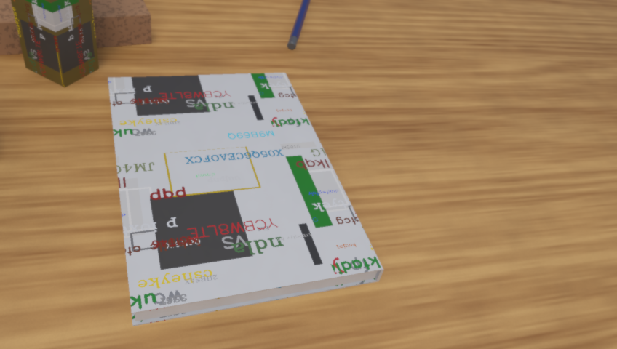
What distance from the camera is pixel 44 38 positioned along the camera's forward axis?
385 millimetres

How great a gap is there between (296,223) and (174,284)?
0.278 feet

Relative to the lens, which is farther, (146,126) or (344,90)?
(344,90)

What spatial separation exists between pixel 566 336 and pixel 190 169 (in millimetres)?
257

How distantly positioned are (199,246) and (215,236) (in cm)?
1.2

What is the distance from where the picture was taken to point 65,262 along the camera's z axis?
0.30 metres

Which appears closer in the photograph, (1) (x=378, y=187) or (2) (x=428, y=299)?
(2) (x=428, y=299)

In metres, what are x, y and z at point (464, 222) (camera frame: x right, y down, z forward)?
(0.112, 0.034, 0.376)

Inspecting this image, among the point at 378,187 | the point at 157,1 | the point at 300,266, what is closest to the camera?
the point at 300,266

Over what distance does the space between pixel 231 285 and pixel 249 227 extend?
0.04 m

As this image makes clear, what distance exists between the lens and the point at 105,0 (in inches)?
18.04

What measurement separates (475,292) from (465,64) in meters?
0.30

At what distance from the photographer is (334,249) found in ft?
1.05

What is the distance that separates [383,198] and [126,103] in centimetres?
20.0

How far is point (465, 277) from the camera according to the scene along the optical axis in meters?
0.34

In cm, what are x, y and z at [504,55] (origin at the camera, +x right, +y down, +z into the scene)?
(21.6, -13.1, 58.1)

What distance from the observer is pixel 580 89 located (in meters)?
0.55

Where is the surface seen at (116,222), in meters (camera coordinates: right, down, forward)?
(-0.117, 0.030, 0.322)

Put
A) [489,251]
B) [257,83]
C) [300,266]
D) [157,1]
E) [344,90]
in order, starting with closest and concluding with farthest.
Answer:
1. [300,266]
2. [489,251]
3. [257,83]
4. [344,90]
5. [157,1]

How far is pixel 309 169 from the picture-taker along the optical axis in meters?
0.37

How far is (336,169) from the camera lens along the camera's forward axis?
1.292 feet

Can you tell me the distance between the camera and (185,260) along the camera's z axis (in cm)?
29.5
